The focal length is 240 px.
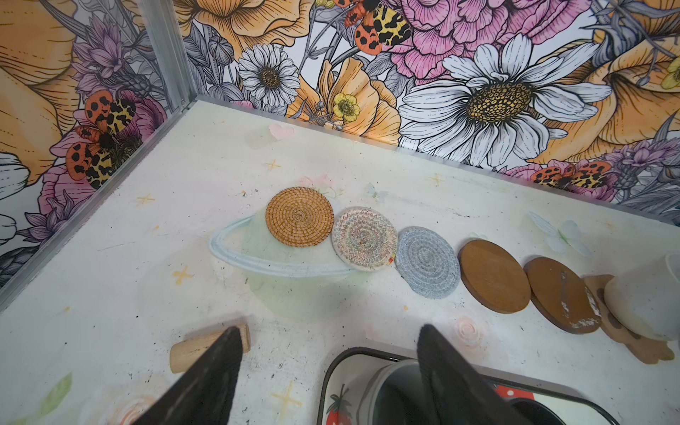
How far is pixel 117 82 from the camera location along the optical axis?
0.395 metres

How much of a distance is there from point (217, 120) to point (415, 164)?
41.7 cm

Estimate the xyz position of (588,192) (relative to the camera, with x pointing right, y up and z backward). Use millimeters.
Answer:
(617, 27, -572)

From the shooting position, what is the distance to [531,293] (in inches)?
14.49

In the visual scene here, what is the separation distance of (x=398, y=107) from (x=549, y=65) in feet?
0.809

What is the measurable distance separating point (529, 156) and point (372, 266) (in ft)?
1.504

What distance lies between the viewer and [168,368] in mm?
249

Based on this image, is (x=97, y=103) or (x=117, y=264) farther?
(x=97, y=103)

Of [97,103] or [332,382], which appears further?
[97,103]

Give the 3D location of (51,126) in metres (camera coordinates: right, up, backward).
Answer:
(-0.372, 0.097, -0.316)

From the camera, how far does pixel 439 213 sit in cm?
44.0

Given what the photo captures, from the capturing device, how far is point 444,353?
0.250ft

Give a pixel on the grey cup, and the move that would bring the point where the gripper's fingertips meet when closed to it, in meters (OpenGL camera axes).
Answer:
[397,393], offset (0.071, -0.134, -0.156)

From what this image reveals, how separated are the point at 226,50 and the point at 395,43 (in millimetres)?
325

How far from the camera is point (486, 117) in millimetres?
478

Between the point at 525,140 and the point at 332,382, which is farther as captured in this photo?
the point at 525,140

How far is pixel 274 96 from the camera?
52.8 centimetres

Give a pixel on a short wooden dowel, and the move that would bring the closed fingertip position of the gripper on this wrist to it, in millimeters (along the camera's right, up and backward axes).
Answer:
[188,353], offset (-142, -88, -143)

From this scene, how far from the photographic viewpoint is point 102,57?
36.2 centimetres
